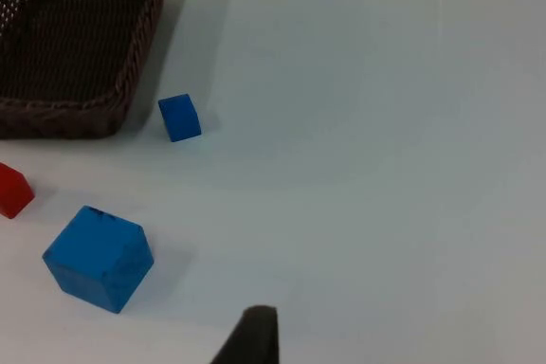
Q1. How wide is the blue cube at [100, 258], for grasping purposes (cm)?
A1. 6.6 cm

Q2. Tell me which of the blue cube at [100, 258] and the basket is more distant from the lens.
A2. the basket

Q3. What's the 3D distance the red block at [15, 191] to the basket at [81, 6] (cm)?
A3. 28.6 cm

